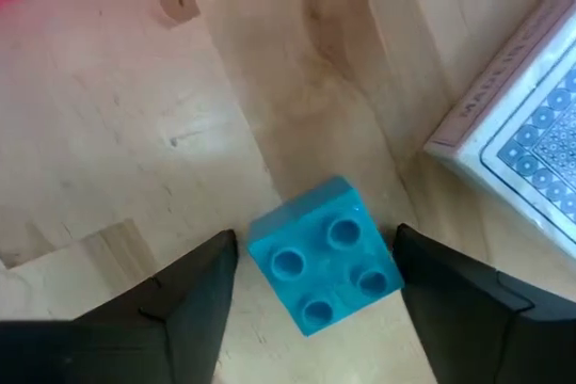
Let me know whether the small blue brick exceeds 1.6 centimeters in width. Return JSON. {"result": true}
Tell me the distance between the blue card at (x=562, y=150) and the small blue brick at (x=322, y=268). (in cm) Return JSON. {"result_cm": 6.9}
